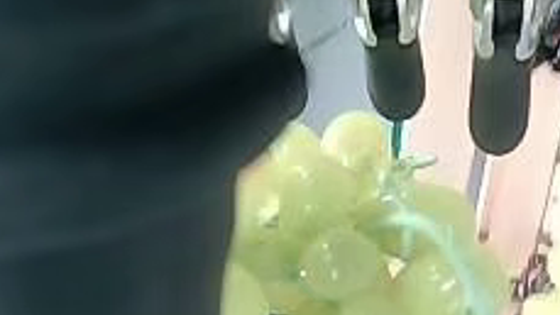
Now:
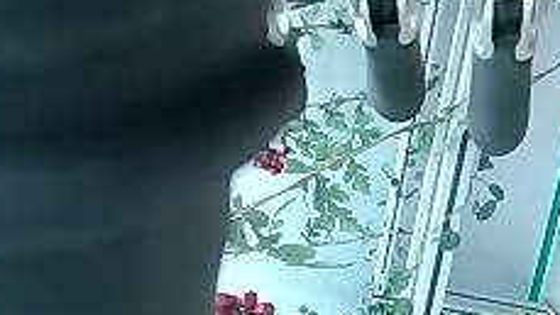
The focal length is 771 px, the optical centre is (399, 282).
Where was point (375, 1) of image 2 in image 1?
on the gripper
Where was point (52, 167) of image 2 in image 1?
on the gripper
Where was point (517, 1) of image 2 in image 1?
on the gripper
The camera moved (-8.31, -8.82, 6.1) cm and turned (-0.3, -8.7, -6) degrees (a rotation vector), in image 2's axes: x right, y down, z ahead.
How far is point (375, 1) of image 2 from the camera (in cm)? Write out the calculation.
Same point in image 1: it moves with the camera, so can't triangulate
Estimated depth ≈ 16.5 cm
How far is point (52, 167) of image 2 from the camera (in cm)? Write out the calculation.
Same point in image 1: it moves with the camera, so can't triangulate
Estimated depth ≈ 5.2 cm
